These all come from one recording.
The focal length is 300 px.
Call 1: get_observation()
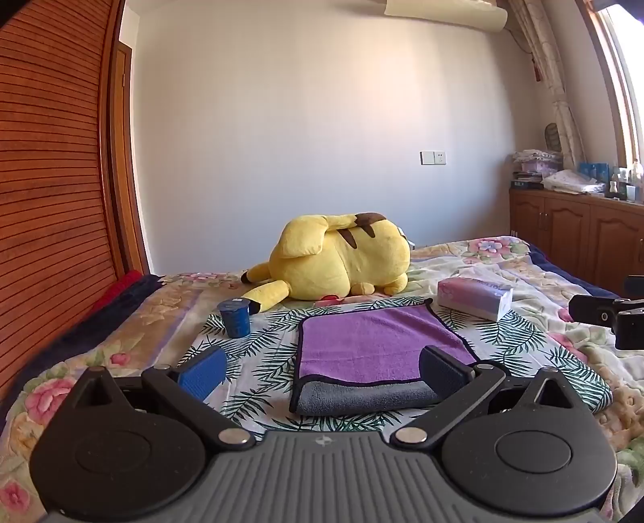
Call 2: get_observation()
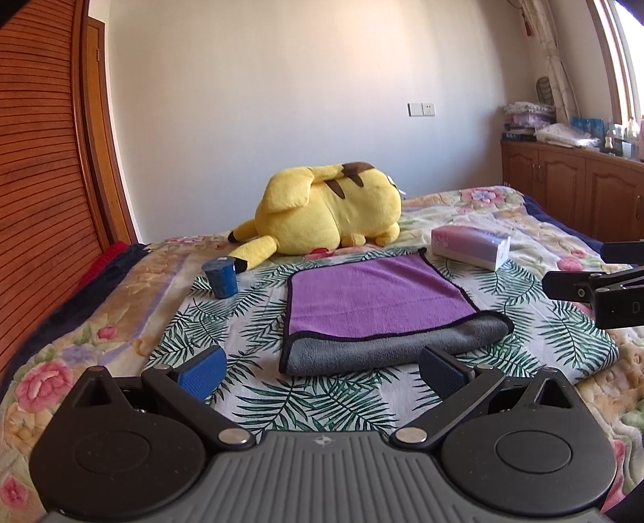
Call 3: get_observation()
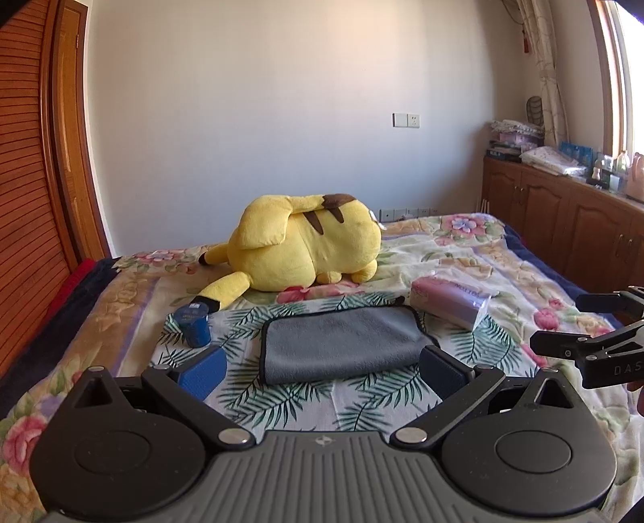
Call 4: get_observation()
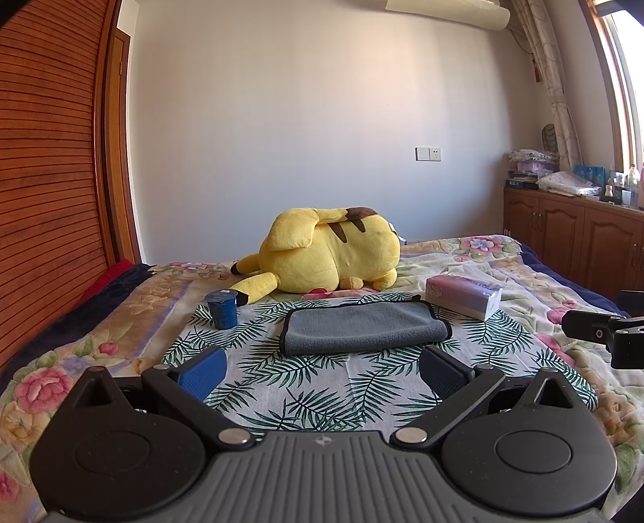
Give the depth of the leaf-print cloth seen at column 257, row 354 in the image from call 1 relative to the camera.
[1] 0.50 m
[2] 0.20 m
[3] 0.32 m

[1] 0.50 m

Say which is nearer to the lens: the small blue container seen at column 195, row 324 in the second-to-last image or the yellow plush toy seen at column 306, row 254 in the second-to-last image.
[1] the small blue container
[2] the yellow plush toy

[1] the small blue container

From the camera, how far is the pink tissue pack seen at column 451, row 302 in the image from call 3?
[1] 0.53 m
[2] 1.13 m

[1] 0.53 m

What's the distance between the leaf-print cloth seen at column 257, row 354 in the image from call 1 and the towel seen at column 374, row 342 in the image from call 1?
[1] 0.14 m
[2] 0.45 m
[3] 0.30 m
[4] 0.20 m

[4] 0.20 m

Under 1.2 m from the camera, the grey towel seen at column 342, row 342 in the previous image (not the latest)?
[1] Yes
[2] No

[1] Yes

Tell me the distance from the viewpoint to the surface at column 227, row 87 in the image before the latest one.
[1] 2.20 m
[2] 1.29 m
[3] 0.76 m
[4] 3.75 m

[2] 1.29 m

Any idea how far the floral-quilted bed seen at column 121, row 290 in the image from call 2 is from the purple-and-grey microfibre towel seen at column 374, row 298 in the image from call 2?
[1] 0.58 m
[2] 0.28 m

[1] 0.58 m

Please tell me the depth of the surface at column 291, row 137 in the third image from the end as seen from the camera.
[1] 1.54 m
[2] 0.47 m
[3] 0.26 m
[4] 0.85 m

[1] 1.54 m

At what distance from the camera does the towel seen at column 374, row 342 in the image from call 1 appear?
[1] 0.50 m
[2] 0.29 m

[1] 0.50 m

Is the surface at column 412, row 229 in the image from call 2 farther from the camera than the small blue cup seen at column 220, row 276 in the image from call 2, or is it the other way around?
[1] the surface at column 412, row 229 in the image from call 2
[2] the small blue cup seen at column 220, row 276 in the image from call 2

[1] the surface at column 412, row 229 in the image from call 2

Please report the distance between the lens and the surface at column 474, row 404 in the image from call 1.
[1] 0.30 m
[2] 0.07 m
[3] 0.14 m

[2] 0.07 m

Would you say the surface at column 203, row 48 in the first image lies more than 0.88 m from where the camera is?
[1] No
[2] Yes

[2] Yes

